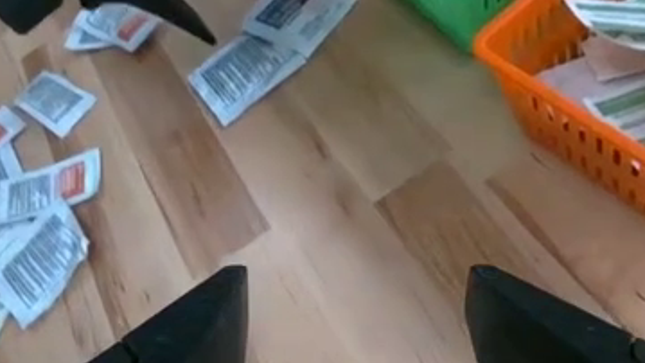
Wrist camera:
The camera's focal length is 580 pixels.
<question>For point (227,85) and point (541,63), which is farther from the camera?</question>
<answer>Point (227,85).</answer>
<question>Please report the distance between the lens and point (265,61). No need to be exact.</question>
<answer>32 cm.</answer>
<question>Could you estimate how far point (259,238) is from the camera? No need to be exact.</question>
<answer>27 cm.</answer>
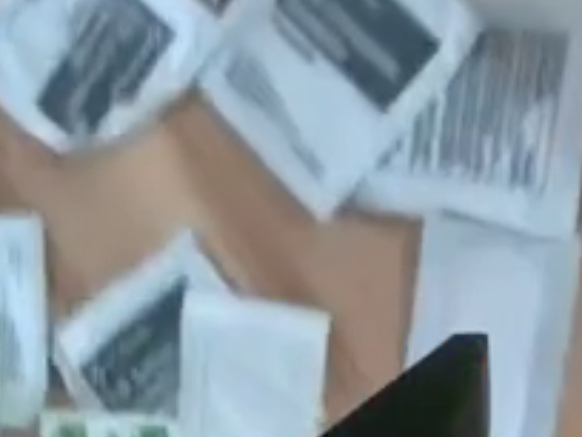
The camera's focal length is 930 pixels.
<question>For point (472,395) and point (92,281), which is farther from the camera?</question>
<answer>Point (92,281).</answer>
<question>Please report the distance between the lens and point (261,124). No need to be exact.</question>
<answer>22 cm.</answer>
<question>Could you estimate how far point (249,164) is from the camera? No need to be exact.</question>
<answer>22 cm.</answer>
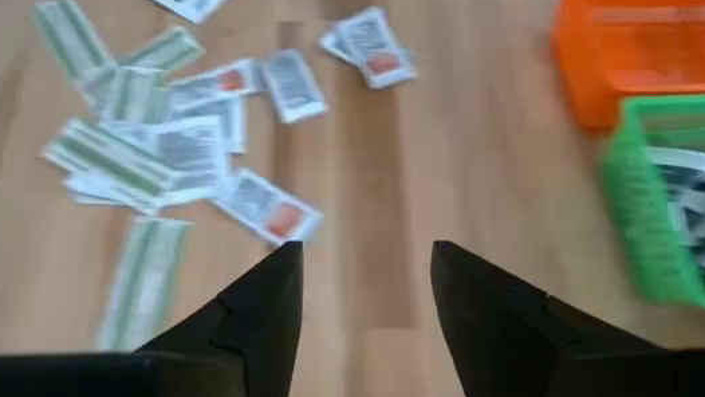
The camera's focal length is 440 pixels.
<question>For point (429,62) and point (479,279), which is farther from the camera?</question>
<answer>Point (429,62).</answer>
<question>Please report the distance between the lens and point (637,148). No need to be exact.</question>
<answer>23 cm.</answer>
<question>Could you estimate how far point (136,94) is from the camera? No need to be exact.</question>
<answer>30 cm.</answer>
